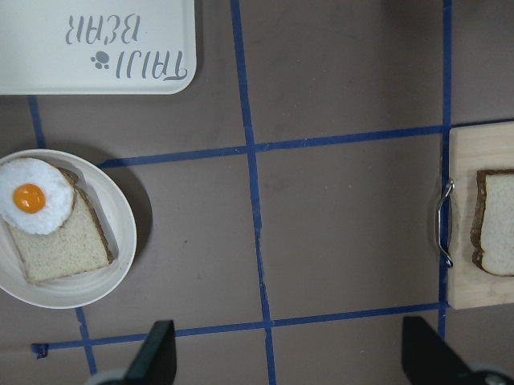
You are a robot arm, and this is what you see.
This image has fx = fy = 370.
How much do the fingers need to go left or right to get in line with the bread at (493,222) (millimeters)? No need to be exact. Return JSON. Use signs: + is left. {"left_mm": -269}
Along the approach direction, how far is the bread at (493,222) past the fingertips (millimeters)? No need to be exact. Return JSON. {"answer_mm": 289}
